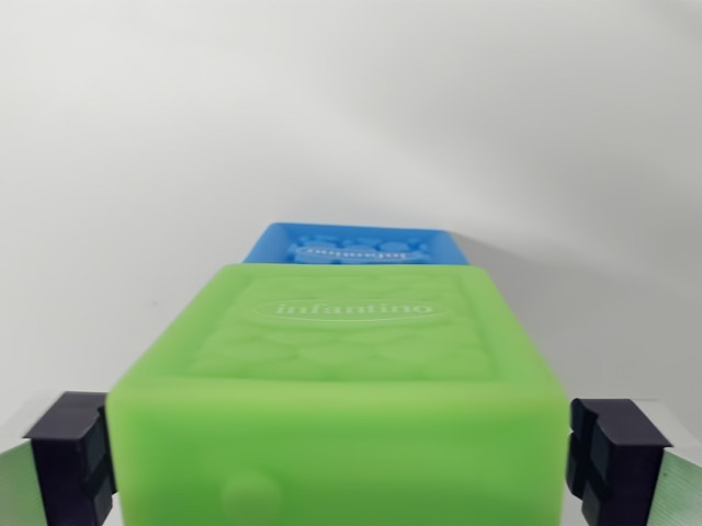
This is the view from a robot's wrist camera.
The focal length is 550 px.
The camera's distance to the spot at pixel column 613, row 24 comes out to fifteen centimetres.
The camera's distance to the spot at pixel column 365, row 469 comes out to seven centimetres.
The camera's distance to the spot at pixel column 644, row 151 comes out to sixteen centimetres.
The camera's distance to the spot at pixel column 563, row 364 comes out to seventeen centimetres.
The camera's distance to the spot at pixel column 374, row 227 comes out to sixteen centimetres.
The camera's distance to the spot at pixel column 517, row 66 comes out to fifteen centimetres.
